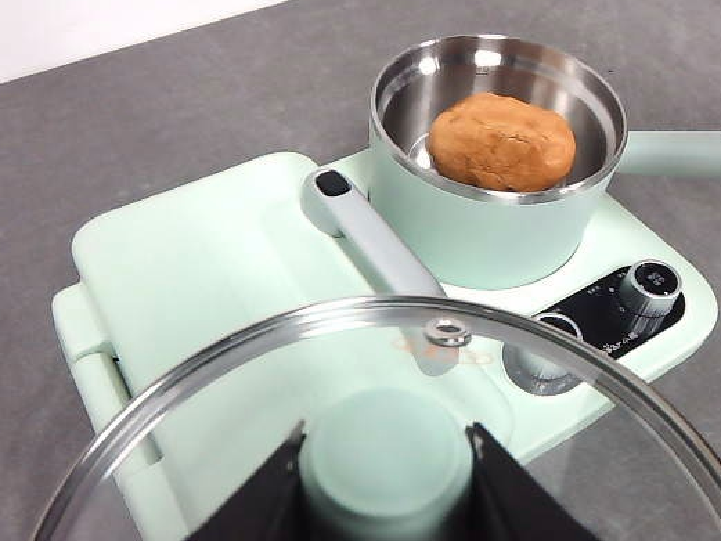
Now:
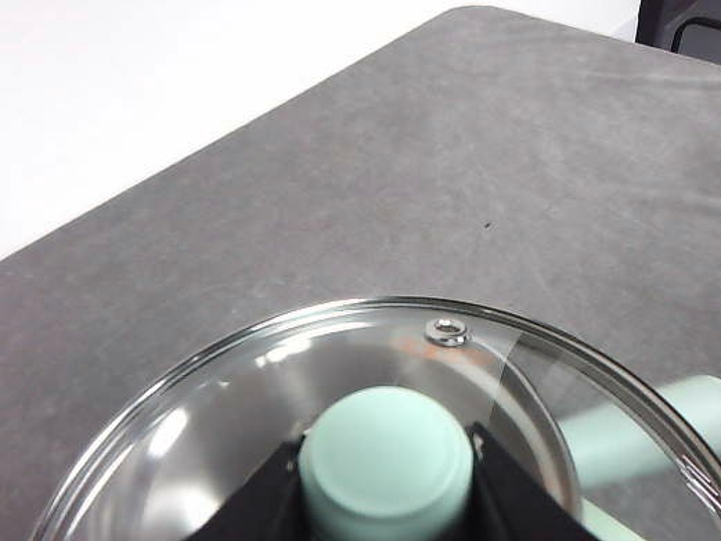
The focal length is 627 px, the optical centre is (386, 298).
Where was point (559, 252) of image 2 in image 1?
[659, 101]
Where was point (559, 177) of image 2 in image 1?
[678, 52]
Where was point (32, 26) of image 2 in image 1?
out of view
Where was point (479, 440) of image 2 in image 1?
on the gripper
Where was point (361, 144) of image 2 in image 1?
out of view
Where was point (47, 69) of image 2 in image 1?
out of view
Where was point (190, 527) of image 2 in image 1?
on the gripper
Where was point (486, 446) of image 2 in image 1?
on the gripper
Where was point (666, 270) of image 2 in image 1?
out of view
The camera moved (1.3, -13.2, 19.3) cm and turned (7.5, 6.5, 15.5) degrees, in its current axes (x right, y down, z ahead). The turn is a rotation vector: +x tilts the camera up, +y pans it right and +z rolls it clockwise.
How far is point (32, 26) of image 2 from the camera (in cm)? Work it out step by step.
In image 1: out of view, so can't triangulate
Estimated depth ~ 45.6 cm
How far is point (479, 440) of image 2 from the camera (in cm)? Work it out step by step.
In image 1: it moves with the camera, so can't triangulate
Estimated depth ~ 11.4 cm
